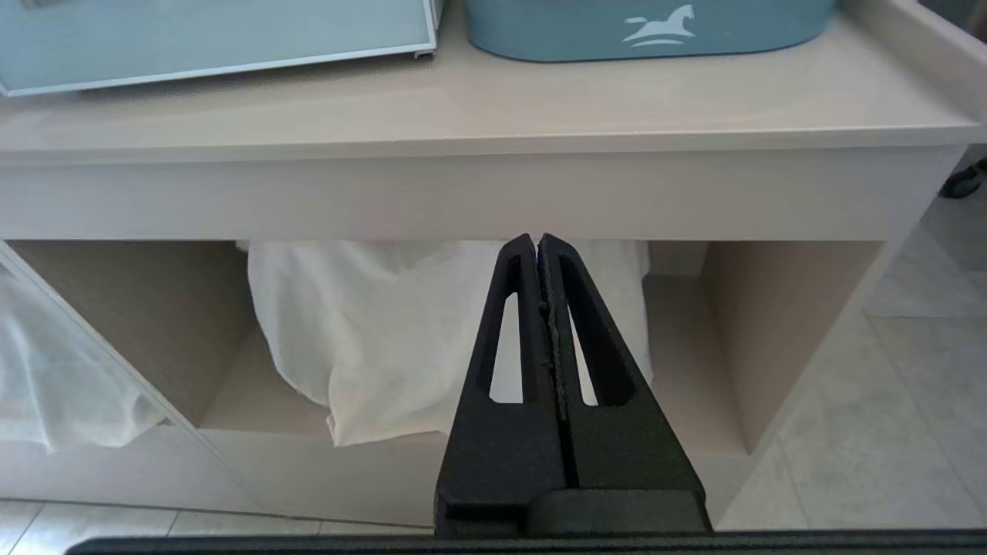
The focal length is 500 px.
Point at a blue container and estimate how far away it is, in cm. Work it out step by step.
Location: (526, 29)
Edges: (469, 30), (822, 30)
Size in pixels = 822 - 469 = 353 px
Physical size ≈ 30.1 cm
Depth = focal length * physical size / size in pixels = 500 * 30.1 / 353 = 42.6 cm
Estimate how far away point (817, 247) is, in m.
0.51
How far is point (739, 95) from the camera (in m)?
0.36
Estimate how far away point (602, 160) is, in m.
0.36
